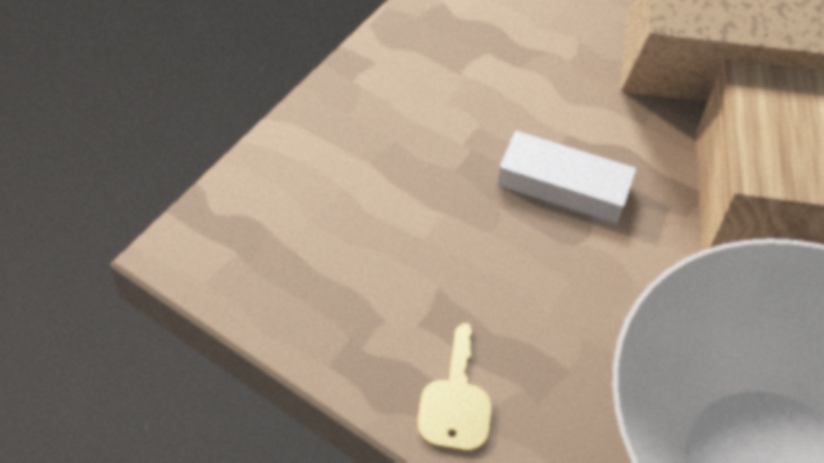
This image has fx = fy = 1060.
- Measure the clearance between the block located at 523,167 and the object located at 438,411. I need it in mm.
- roughly 77 mm
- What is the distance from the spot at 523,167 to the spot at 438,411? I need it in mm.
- roughly 123 mm
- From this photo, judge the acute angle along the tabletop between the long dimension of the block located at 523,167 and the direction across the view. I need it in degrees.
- roughly 21°
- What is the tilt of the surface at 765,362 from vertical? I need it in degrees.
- roughly 40°
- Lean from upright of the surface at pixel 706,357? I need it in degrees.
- roughly 39°
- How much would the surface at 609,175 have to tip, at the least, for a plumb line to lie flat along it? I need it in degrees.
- roughly 90°
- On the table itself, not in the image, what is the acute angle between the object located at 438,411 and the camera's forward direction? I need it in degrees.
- roughly 5°
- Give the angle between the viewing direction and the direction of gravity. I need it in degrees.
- roughly 36°
